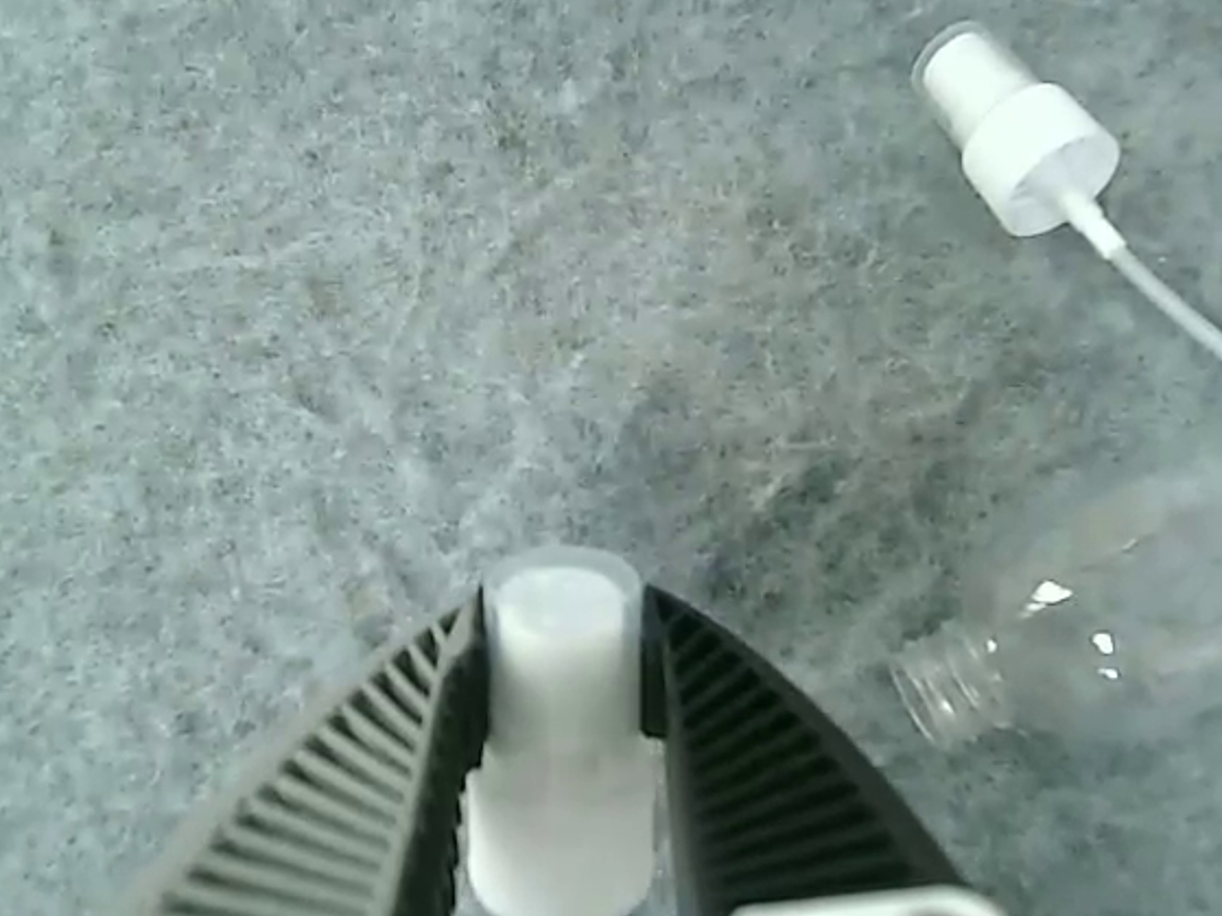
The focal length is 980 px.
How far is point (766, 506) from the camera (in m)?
0.183
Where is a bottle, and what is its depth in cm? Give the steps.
Pixel: (1164, 595)
Edges: (1086, 495), (1151, 733)
Size in the image = sqrt((1151 - 1086)^2 + (733 - 495)^2) = 247 px
Actual size ≈ 4.2 cm
Depth = focal length * actual size / size in the image = 980 * 4.2 / 247 = 16.7 cm
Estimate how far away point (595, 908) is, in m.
0.136
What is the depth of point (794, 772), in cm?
10.0
